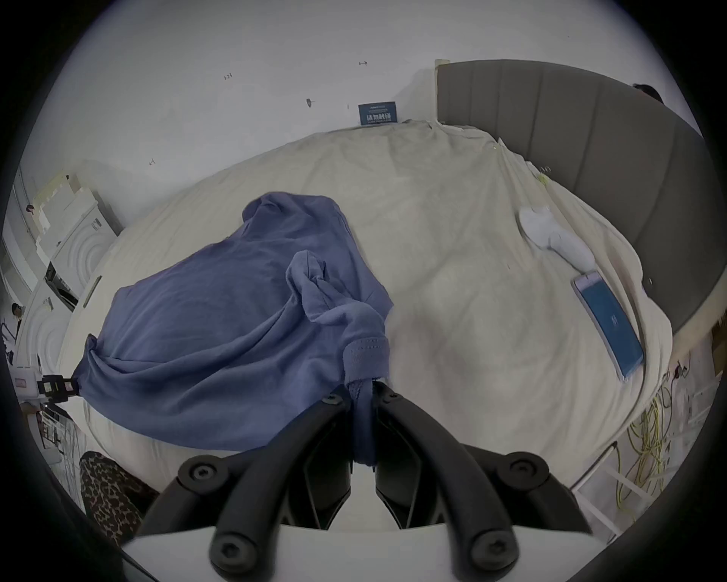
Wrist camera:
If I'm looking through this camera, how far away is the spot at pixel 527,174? About 314mm.
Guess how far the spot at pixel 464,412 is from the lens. About 148mm.
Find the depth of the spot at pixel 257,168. About 592mm.
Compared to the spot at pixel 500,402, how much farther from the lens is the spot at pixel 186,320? About 74mm.
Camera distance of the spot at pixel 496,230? About 251mm.
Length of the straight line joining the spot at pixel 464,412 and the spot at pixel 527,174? About 456mm.
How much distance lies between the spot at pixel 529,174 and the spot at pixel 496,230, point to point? About 230mm.
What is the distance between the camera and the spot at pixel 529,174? About 312mm.
